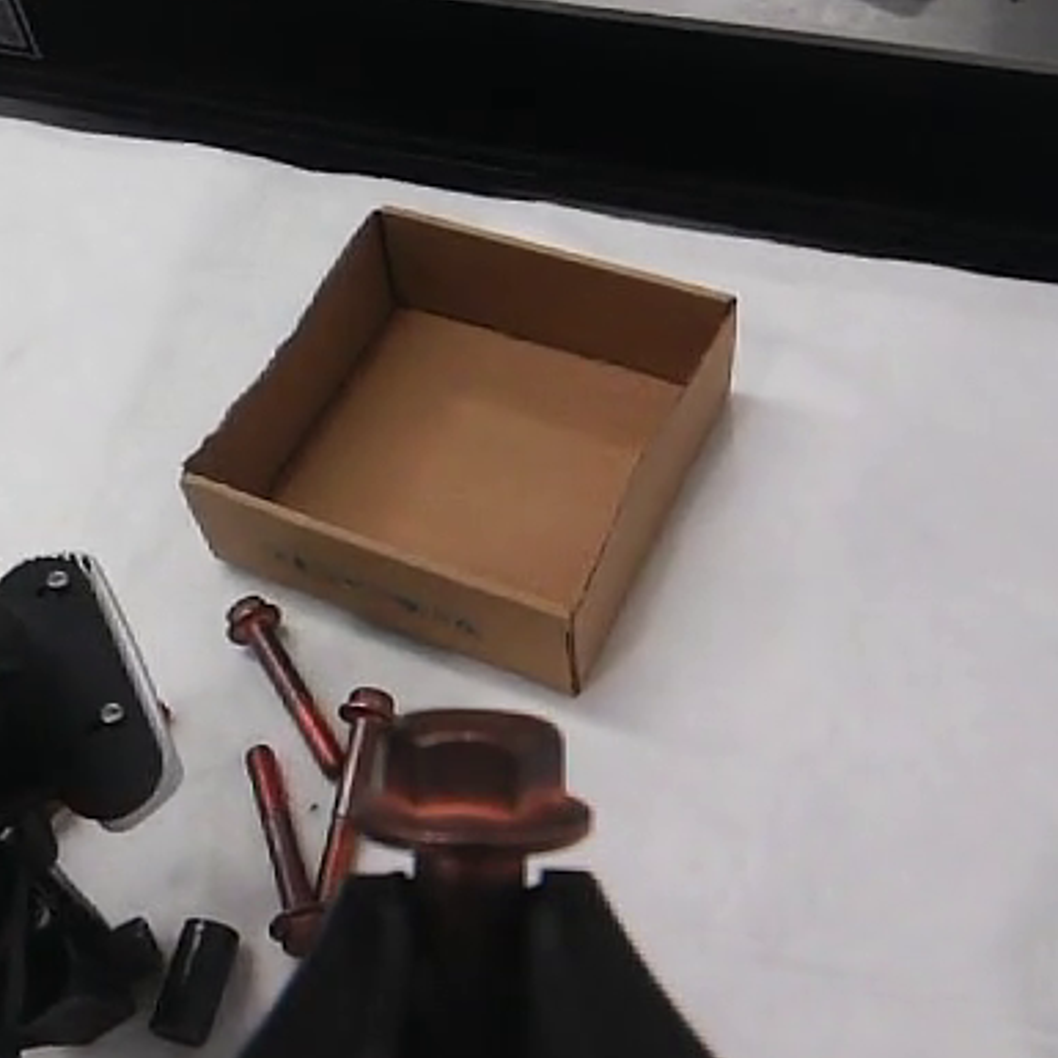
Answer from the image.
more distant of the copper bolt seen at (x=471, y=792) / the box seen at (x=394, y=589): The box
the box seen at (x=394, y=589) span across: 16cm
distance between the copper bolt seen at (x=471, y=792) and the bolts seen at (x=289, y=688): 35cm
